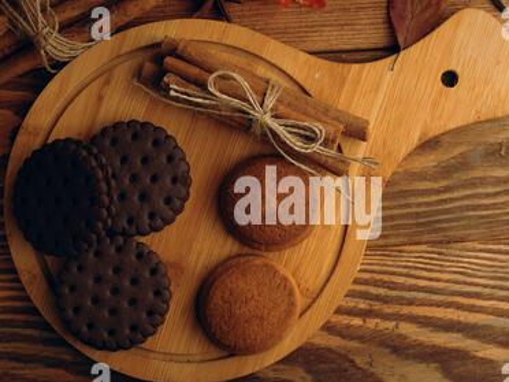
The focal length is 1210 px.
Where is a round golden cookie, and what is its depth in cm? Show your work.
Location: (248, 304)
Edges: (203, 326), (294, 281)
Size in the image = √((294 - 203)² + (326 - 281)²) = 102 px
Real size ≈ 5.1 cm
Depth = focal length × real size / size in the image = 1210 × 5.1 / 102 = 60.5 cm
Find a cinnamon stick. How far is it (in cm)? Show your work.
Location: (242, 123)
Edges: (141, 71), (346, 173)
Size in the image = √((346 - 141)² + (173 - 71)²) = 229 px
Real size ≈ 11.4 cm
Depth = focal length × real size / size in the image = 1210 × 11.4 / 229 = 60.2 cm
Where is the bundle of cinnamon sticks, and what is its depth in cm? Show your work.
Location: (286, 104)
Edges: (147, 63), (366, 140)
Size in the image = √((366 - 147)² + (140 - 63)²) = 232 px
Real size ≈ 11.5 cm
Depth = focal length × real size / size in the image = 1210 × 11.5 / 232 = 60.0 cm
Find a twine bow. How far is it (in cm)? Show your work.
Location: (262, 117)
Edges: (171, 84), (374, 166)
Size in the image = √((374 - 171)² + (166 - 84)²) = 219 px
Real size ≈ 10.7 cm
Depth = focal length × real size / size in the image = 1210 × 10.7 / 219 = 59.1 cm
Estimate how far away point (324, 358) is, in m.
0.633
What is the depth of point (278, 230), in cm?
60.2
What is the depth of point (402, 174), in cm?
63.5
